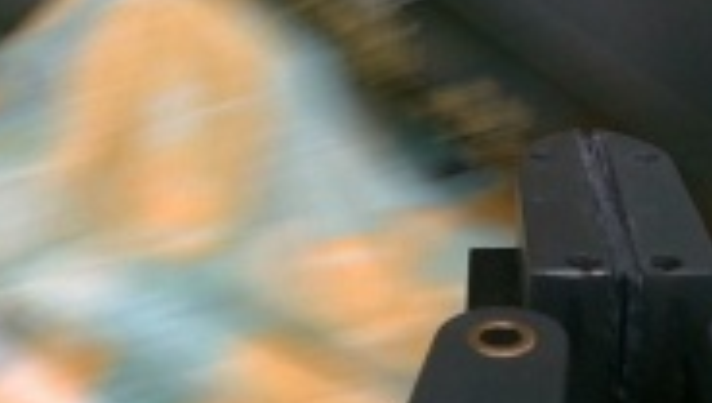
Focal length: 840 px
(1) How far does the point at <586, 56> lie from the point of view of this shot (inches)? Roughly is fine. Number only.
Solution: 6
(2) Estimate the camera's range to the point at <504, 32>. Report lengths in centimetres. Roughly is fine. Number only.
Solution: 15
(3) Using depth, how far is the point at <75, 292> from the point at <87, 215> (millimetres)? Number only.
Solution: 17
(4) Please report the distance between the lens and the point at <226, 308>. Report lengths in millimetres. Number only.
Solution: 174
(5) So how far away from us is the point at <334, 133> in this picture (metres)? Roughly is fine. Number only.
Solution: 0.19
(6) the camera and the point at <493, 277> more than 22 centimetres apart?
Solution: no
